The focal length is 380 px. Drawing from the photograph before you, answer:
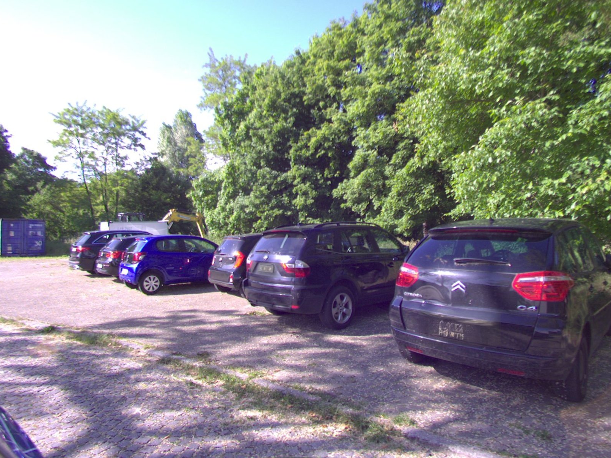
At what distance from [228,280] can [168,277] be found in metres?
2.33

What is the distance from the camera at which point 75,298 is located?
9.38 m

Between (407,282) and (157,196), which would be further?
(157,196)

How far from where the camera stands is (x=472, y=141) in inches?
490

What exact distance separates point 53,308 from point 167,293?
2.62 metres

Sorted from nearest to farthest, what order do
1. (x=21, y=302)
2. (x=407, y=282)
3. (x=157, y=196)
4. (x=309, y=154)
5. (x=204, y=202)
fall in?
(x=407, y=282), (x=21, y=302), (x=309, y=154), (x=204, y=202), (x=157, y=196)

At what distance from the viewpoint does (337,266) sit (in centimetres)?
600

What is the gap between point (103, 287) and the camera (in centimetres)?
1138

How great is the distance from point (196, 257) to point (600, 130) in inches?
412

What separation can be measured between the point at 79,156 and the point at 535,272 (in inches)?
1915

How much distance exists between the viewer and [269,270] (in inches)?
243

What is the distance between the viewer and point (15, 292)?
34.7 ft

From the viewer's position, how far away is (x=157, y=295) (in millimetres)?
9651

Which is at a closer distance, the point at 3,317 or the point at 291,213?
the point at 3,317

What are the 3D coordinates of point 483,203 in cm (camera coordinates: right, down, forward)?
(600, -83, 1291)

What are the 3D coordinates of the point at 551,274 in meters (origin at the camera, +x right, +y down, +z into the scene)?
(2.07, 0.37, 3.23)

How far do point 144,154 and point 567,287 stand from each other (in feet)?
155

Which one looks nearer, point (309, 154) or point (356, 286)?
point (356, 286)

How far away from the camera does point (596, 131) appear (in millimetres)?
9265

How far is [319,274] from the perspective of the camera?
5.66m

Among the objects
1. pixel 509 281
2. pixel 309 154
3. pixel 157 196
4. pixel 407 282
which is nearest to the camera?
pixel 509 281

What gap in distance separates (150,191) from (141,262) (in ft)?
119

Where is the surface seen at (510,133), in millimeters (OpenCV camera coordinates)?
(5162, -2338, 9644)
